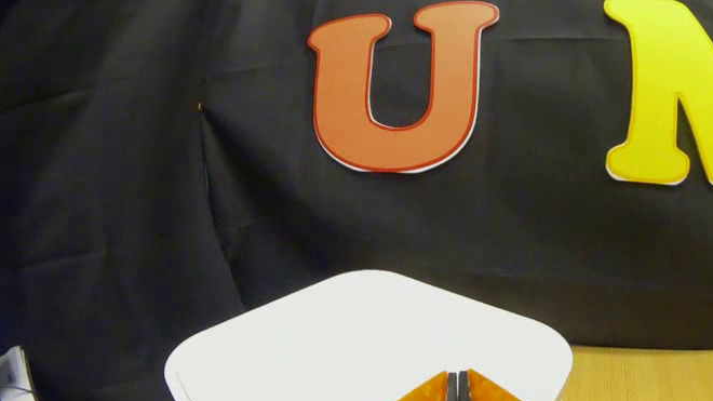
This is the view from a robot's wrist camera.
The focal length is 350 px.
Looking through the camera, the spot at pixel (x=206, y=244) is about 69 centimeters away.
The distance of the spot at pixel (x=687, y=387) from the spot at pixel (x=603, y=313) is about 21 centimeters.
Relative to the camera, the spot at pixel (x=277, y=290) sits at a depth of 69 centimeters.
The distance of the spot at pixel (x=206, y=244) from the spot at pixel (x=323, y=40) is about 50 centimeters.
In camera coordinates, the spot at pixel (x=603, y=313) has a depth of 37 centimeters.
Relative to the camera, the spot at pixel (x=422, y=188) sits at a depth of 45 centimeters.
